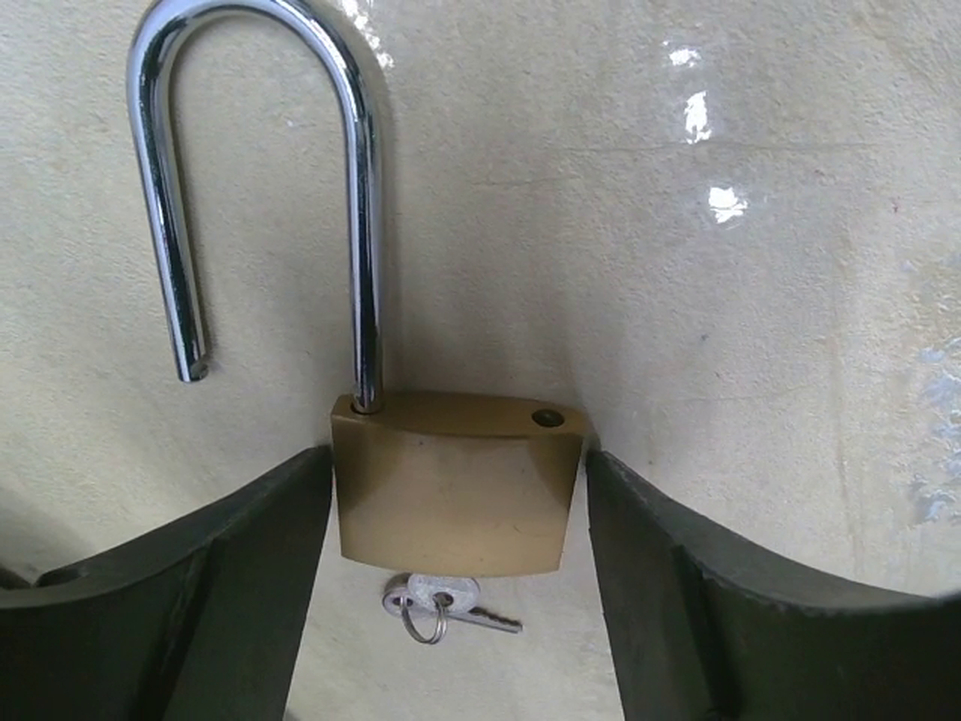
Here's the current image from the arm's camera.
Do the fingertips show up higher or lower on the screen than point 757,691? In the camera image, the fingertips appear higher than point 757,691.
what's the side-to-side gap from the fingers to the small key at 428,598 10 mm to the left.
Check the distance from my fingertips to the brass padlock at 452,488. 17 mm, roughly.
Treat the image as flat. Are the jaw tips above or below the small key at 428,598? The jaw tips appear above the small key at 428,598 in the image.
